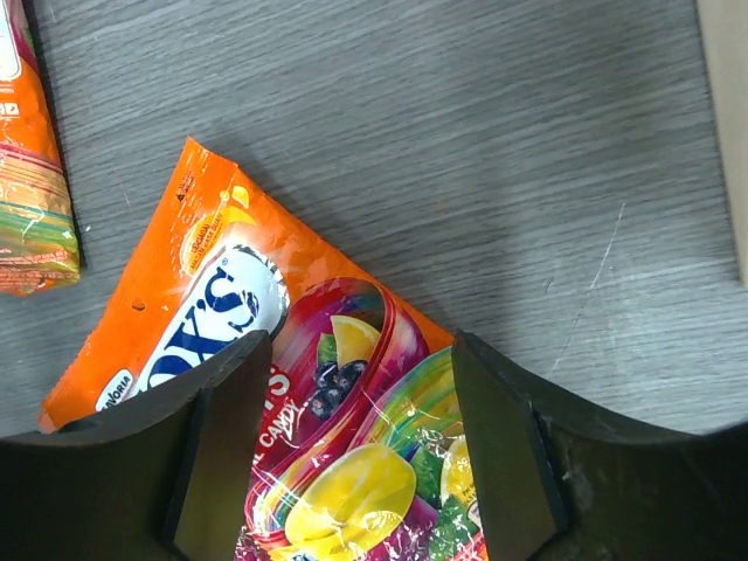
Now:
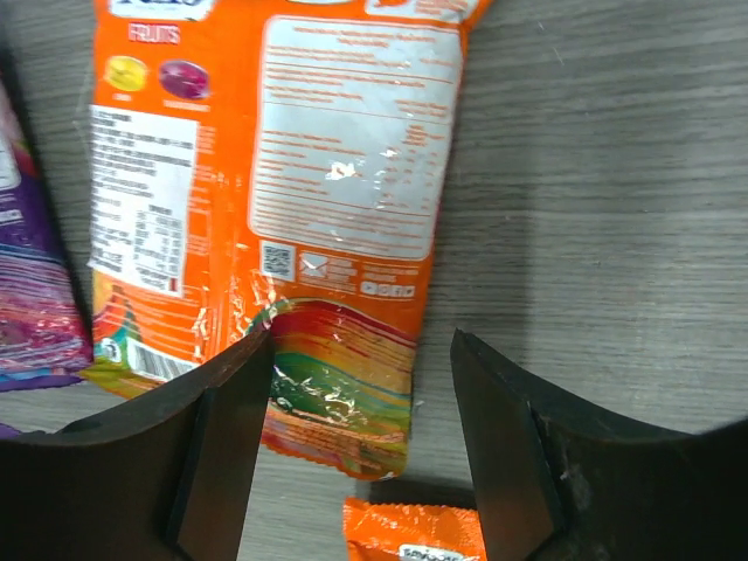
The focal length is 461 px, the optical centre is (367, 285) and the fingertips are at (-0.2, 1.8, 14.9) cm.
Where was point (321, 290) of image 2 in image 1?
out of view
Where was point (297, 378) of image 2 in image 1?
out of view
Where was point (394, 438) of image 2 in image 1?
[58, 257]
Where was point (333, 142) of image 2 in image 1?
out of view
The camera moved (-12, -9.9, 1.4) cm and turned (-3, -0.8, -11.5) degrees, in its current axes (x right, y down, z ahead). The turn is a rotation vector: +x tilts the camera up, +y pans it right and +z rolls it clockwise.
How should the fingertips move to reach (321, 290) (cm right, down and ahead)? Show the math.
Same point in image 1: out of view, so can't triangulate
Depth ≈ 14.3 cm
Right of the camera = (x - centre x) * depth / focal length = (321 - 367) * 14.3 / 461 = -1.4 cm
Down from the camera = (y - centre y) * depth / focal length = (290 - 285) * 14.3 / 461 = 0.2 cm
Offset = (right, down, depth) - fingertips = (-1.4, 0.2, 14.3) - (-0.2, 1.8, 14.9) = (-1.2, -1.6, -0.6) cm
Between the fingers? maybe
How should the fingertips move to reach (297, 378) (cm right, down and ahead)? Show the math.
Same point in image 1: out of view, so can't triangulate
Depth ≈ 15.3 cm
Right of the camera = (x - centre x) * depth / focal length = (297 - 367) * 15.3 / 461 = -2.3 cm
Down from the camera = (y - centre y) * depth / focal length = (378 - 285) * 15.3 / 461 = 3.1 cm
Offset = (right, down, depth) - fingertips = (-2.3, 3.1, 15.3) - (-0.2, 1.8, 14.9) = (-2.1, 1.3, 0.4) cm
Between the fingers? maybe
